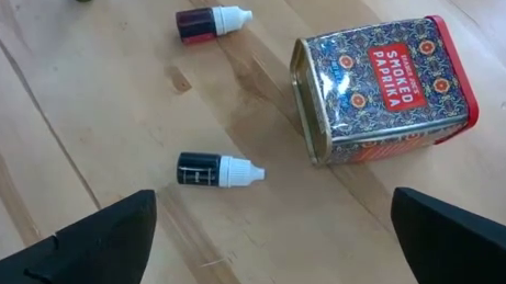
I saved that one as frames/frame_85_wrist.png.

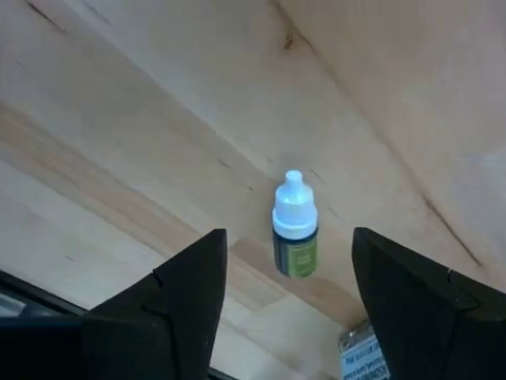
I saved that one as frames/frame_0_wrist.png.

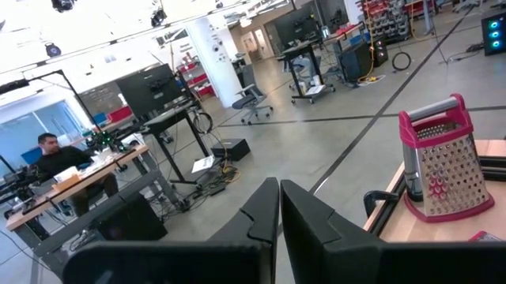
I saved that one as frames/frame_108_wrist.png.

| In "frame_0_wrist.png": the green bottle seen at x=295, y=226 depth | 13 cm |
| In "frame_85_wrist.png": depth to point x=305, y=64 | 19 cm |
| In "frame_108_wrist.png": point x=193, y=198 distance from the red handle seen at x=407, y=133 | 284 cm |
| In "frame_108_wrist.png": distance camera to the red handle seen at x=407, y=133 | 51 cm |
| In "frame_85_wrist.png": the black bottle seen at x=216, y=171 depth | 20 cm |
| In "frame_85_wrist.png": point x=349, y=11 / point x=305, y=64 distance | 8 cm |
